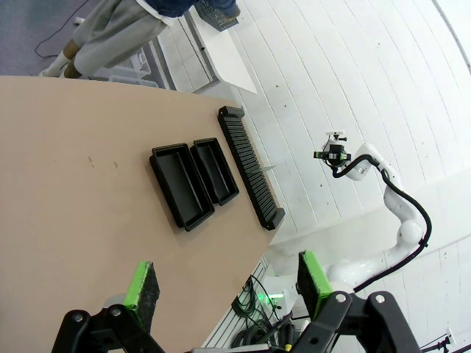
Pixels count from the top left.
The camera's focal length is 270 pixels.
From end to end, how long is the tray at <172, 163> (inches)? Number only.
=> 7.5
